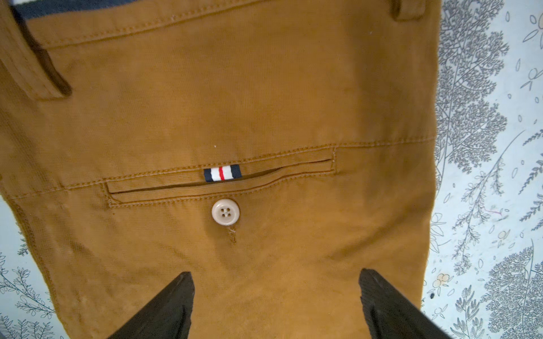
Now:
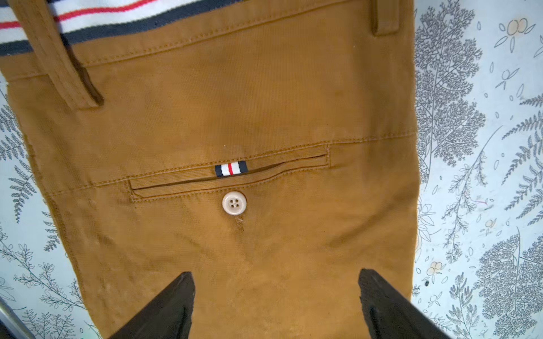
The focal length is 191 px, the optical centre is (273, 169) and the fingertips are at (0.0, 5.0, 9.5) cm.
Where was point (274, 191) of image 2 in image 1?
[271, 199]
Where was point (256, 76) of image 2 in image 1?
[252, 66]
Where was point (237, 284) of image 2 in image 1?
[229, 299]
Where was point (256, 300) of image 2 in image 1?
[249, 315]
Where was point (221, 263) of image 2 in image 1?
[211, 277]
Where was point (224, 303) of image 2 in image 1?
[214, 319]
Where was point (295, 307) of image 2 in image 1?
[292, 322]
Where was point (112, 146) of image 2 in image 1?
[84, 144]
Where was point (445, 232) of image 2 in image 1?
[454, 243]
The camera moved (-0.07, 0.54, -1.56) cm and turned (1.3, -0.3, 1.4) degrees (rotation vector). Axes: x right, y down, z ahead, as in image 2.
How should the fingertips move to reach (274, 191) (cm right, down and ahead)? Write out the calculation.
In image 1: (271, 199)
Lens distortion: small
Corrected for the turn = (271, 199) rotated by (-1.3, 0.3, -1.4) degrees = (273, 203)
Shift in y = 203 − 191 = 12 px
Pixels from centre = 203 − 169 = 34 px
Depth = (focal length × move down − pixels from centre × move ahead) ÷ shift = (191 × 0.54 − 34 × (-1.56)) ÷ 12 = (103.14 − (-53.04)) ÷ 12 = 156.18 ÷ 12 = 13.0 cm
Right of the camera = (x − centre x) × depth ÷ focal length = (274 − 273) × 13.0 ÷ 191 = 0.1 cm
Down from the camera = (y − centre y) × depth ÷ focal length = (191 − 169) × 13.0 ÷ 191 = 1.5 cm
Offset = (right, down, depth) − fingertips = (0.1, 1.5, 13.0) − (0.0, 5.0, 9.5) = (0.1, -3.5, 3.5) cm
If I closed now, would that point be between the fingertips? no
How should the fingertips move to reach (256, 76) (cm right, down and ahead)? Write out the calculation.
In image 1: (252, 66)
Lens distortion: small
Corrected for the turn = (252, 66) rotated by (-1.3, 0.3, -1.4) degrees = (251, 72)
Shift in x = 251 − 256 = -5 px, too small to triangulate
Depth by eye ≈ 11.6 cm
Right of the camera ≈ -1.0 cm
Down from the camera ≈ -5.3 cm
Offset = (right, down, depth) − fingertips = (-1.0, -5.3, 11.6) − (0.0, 5.0, 9.5) = (-1.0, -10.3, 2.1) cm
If I closed now, would that point be between the fingertips? no
